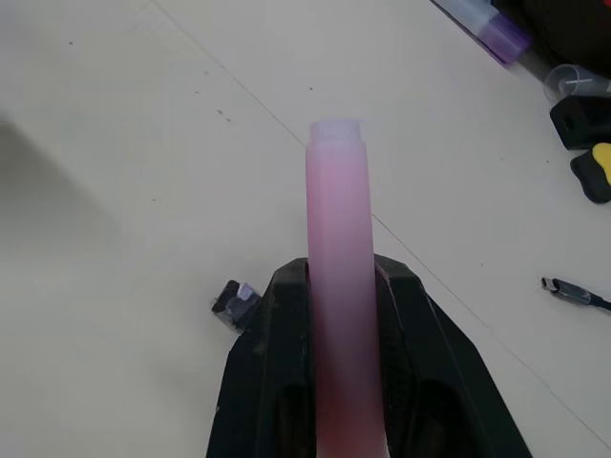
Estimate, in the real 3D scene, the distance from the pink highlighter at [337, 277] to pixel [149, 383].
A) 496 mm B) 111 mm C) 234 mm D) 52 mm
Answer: B
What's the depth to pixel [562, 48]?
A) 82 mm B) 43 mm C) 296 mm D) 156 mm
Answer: C
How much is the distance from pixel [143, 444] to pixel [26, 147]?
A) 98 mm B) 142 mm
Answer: B
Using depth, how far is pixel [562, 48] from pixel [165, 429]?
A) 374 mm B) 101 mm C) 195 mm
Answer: A
